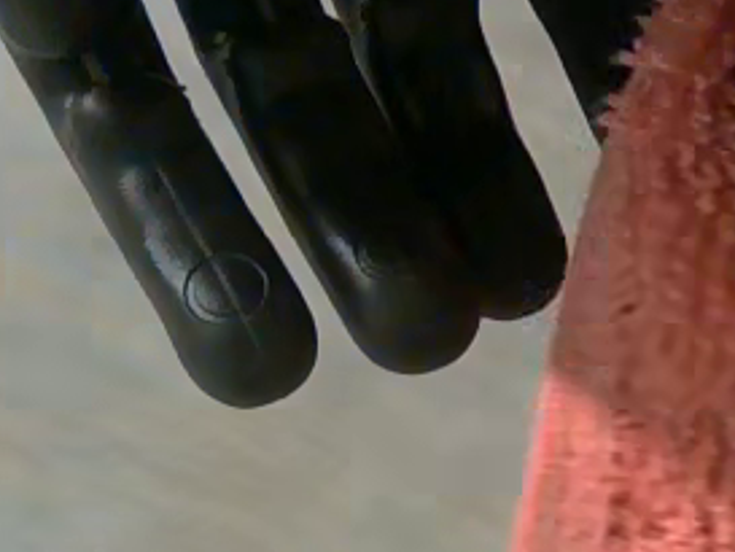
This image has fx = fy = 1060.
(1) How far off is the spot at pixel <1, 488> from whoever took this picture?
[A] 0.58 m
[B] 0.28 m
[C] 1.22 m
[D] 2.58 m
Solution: [A] 0.58 m
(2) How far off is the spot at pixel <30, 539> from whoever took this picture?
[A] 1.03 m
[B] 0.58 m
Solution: [B] 0.58 m
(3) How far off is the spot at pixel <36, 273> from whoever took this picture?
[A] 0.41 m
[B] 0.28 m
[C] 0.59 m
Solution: [C] 0.59 m
